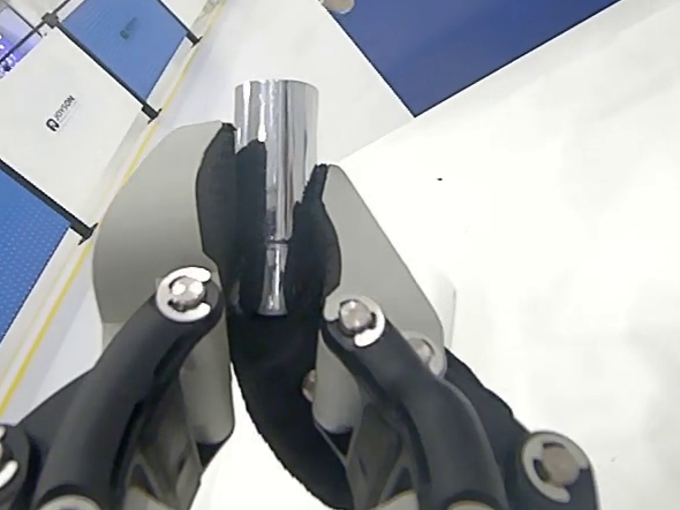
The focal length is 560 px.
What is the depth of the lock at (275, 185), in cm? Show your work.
Real span ≈ 5.2 cm
Endpoints: (275, 78), (275, 314)
Span in the image = 314 − 78 = 236 px
Distance from the camera = focal length × real span ÷ span in the image = 560 × 5.2 ÷ 236 = 12.3 cm
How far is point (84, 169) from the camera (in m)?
3.982
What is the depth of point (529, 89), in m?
0.584
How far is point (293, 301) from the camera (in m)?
0.116
